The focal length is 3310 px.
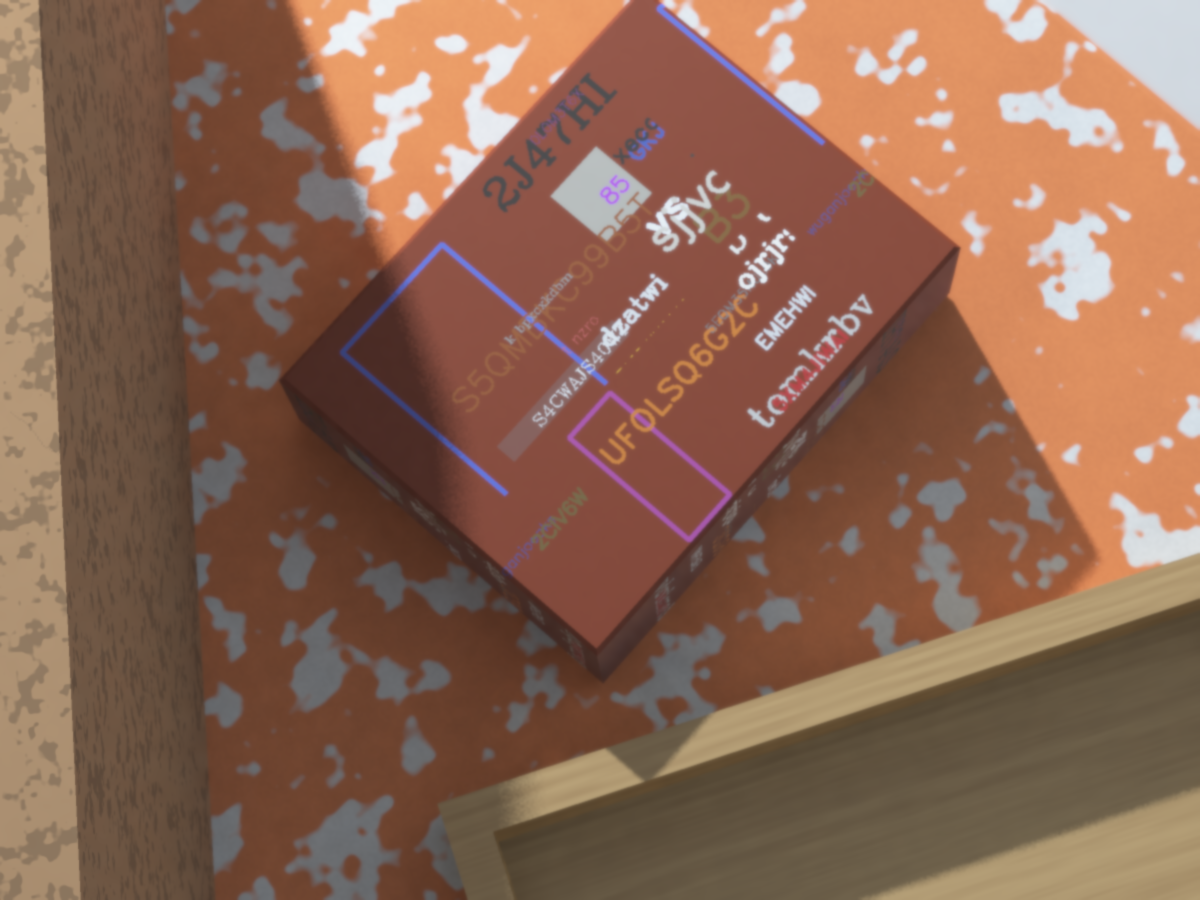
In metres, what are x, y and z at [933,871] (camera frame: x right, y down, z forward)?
(0.054, 0.068, 0.533)

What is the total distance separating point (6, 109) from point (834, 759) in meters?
0.18

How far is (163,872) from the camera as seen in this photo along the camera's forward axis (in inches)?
19.23

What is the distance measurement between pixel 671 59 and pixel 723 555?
0.270 ft

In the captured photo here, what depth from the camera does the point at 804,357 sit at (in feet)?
1.73

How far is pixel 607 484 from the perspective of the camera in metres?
0.52

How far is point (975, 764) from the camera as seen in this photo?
1.762ft

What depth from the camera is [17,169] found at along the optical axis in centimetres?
44.3

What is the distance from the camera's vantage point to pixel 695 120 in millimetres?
538

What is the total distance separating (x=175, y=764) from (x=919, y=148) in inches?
6.52

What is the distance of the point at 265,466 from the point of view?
556 millimetres

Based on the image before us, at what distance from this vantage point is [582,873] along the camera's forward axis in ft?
1.76

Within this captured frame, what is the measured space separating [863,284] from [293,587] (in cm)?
10.8

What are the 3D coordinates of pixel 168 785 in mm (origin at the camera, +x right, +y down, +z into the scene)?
(-65, 51, 501)

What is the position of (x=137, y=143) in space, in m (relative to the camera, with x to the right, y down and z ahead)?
(-0.074, -0.049, 0.528)

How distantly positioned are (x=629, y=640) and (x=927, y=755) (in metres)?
0.05

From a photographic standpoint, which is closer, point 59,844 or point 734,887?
point 59,844

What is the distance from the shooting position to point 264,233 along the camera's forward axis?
0.56 m

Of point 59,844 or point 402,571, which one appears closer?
point 59,844
